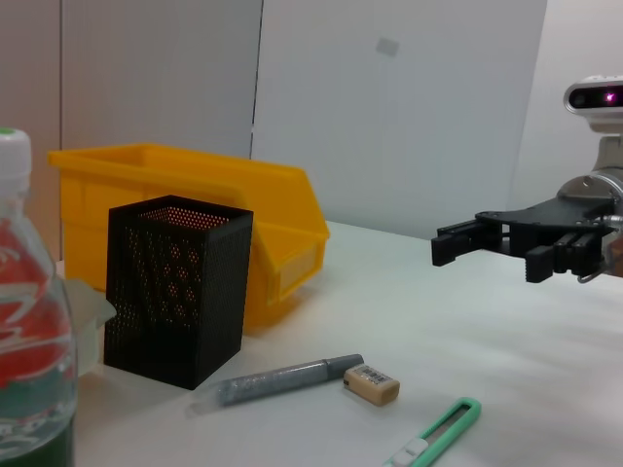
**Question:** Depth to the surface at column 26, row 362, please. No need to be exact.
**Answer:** 18 centimeters

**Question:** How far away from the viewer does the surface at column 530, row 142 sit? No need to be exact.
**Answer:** 179 centimeters

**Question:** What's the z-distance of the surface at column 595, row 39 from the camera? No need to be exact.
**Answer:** 174 centimeters

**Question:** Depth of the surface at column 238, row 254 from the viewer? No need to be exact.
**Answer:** 41 centimeters

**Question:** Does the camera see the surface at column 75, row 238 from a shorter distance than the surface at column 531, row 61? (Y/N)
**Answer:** Y

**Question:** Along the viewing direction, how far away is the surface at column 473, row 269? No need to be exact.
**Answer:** 73 centimeters

